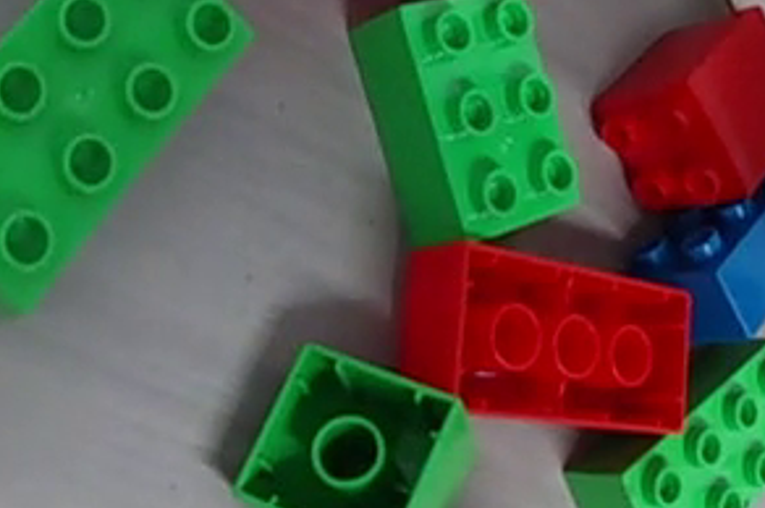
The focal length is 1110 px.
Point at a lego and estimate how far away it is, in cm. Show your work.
Pixel: (548, 333)
Opposite edges: (533, 420), (555, 262)
Apparent size = sqrt((555 - 533)**2 + (420 - 262)**2) = 160 px
True size ~ 3.2 cm
Distance from the camera = focal length * true size / apparent size = 1110 * 3.2 / 160 = 22.2 cm
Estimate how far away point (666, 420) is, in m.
0.243
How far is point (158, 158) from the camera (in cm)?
19.2
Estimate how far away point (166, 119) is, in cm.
17.5
